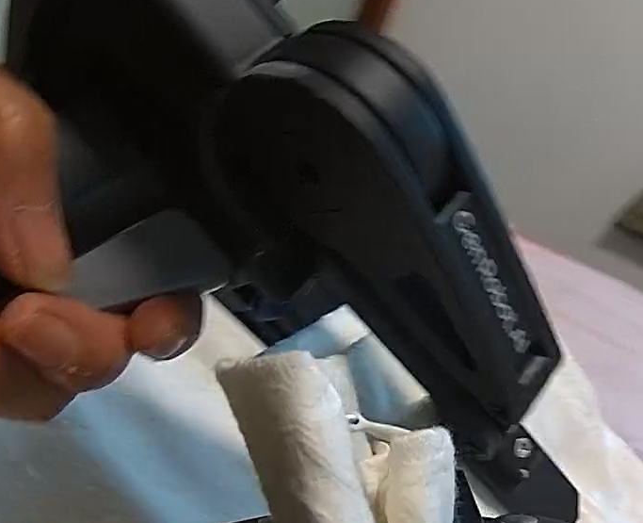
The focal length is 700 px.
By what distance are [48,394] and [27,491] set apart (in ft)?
0.337

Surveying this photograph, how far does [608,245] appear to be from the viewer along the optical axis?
1.462 metres

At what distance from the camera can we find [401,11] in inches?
67.96

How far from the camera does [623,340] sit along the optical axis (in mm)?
598

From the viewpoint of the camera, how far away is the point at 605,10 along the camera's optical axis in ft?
4.709

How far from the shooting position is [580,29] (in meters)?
1.475

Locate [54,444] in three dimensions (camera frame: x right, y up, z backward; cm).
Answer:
(-10.9, -7.0, -26.0)

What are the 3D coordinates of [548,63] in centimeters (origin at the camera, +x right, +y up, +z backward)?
(51.4, 46.9, -152.6)

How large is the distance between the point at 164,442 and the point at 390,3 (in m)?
1.648

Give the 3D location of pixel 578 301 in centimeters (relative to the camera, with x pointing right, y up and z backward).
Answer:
(25.6, -3.7, -66.6)

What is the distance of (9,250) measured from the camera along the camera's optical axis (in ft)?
0.434

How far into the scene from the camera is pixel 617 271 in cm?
145.5

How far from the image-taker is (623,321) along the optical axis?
65.0 centimetres

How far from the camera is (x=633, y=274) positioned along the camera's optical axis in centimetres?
143.2
